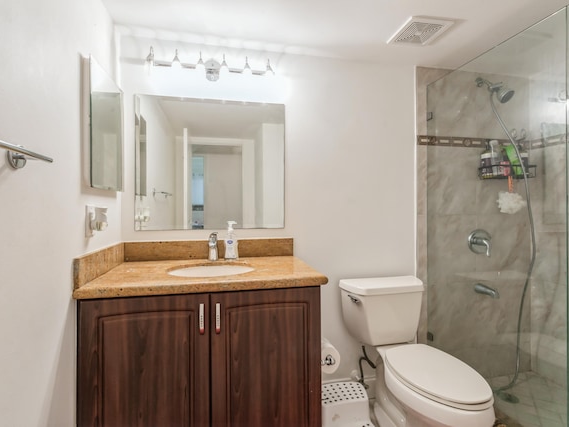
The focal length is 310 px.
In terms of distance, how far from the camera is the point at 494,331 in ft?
6.07

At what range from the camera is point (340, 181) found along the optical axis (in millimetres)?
1982

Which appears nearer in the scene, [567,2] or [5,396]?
[5,396]

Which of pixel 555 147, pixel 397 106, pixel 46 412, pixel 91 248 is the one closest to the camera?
pixel 46 412

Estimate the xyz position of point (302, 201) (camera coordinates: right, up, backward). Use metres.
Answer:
(0.11, 0.07, -1.93)

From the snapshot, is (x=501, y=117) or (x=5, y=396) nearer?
(x=5, y=396)

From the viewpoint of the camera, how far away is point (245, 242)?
184 cm

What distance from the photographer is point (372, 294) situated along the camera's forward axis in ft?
5.65

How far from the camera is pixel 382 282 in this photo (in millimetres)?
1860

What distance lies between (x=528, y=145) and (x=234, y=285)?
1.73 meters

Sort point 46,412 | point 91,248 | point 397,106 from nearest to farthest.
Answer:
point 46,412 < point 91,248 < point 397,106

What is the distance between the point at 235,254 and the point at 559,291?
1.68 meters

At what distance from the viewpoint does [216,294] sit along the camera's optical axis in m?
1.25

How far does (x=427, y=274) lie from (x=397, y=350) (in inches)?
26.2

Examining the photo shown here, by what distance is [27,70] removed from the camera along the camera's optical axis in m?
0.85

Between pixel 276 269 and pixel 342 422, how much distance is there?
2.99 feet

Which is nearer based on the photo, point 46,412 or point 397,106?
point 46,412

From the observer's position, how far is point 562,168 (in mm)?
1591

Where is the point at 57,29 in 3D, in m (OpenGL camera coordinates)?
(-0.75, 0.61, -1.03)

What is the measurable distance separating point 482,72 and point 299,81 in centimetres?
109

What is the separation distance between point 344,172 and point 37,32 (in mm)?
1565

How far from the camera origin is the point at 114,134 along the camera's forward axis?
1505mm

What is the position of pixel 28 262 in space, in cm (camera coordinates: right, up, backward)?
(-71, -14, -87)
